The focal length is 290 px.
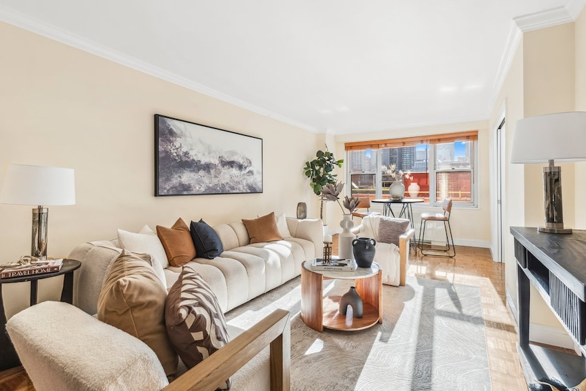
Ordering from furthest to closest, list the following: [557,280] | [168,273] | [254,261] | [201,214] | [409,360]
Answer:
[201,214], [254,261], [168,273], [409,360], [557,280]

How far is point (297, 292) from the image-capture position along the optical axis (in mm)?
3372

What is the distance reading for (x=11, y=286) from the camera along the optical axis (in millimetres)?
2309

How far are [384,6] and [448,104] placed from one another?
10.5ft

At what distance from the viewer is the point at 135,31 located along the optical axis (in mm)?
2456

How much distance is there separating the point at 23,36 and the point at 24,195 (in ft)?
4.45

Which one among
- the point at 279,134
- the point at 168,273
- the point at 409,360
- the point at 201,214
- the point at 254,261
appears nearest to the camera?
the point at 409,360

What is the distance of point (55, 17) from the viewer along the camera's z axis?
2.26m

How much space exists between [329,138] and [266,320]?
5845mm

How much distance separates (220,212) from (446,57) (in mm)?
3246

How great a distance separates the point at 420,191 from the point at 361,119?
6.64 ft

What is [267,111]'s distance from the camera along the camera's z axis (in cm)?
491

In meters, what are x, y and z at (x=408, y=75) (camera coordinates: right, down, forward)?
(1.36, -1.42, 3.40)

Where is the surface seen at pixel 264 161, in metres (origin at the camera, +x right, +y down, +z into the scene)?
(-0.47, -0.58, 4.92)

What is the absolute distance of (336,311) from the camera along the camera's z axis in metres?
2.76

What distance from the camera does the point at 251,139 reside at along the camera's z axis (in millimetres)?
4544

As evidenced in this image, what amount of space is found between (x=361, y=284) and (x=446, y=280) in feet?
4.80

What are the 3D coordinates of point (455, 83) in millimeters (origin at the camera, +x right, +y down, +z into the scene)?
(2070, -1436, 3679)

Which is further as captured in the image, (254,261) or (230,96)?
(230,96)

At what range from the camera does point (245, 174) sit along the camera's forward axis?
14.5 ft

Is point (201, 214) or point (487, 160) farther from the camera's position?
point (487, 160)

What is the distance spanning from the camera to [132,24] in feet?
7.72

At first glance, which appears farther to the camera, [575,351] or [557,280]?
[575,351]
